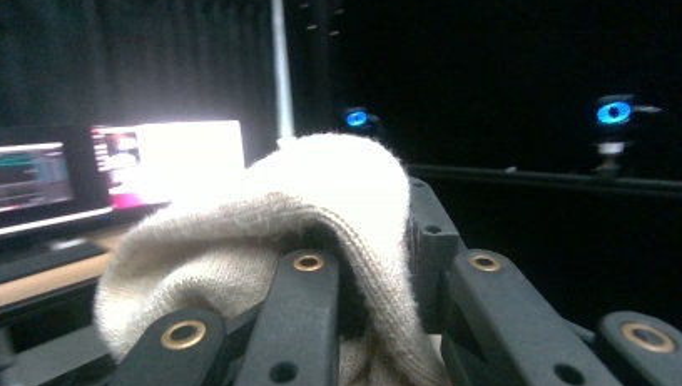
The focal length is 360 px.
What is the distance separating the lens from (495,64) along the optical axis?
1.123m

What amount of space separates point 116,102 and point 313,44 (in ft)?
3.487

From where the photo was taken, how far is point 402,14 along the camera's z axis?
1260 millimetres

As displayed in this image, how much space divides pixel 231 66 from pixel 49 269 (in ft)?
4.733

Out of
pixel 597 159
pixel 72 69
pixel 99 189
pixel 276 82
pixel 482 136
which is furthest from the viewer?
pixel 276 82

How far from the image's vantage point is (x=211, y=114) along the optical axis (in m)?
2.097

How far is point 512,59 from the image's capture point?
109.0cm

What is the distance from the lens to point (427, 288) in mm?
82

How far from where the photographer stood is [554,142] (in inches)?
42.18

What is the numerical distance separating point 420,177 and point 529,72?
0.478 m

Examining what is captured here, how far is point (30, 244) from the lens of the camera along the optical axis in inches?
49.52

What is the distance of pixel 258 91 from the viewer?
229.1 cm

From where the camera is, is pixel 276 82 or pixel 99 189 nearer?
pixel 99 189

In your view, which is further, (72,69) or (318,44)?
(72,69)

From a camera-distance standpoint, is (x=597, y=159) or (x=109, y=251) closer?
(x=597, y=159)

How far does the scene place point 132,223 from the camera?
148.3 centimetres

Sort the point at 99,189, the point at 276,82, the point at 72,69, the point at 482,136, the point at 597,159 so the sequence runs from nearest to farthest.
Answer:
1. the point at 597,159
2. the point at 482,136
3. the point at 99,189
4. the point at 72,69
5. the point at 276,82

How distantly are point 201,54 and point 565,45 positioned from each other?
175.4 centimetres

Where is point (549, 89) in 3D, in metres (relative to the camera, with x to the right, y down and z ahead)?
(0.605, -0.301, 1.049)

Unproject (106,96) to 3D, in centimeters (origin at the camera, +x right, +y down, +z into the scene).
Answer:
(-111.1, -45.8, 170.6)

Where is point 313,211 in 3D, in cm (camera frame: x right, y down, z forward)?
(-0.6, 0.4, 8.0)

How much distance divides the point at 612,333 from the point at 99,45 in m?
2.096

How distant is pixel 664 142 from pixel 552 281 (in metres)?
0.484
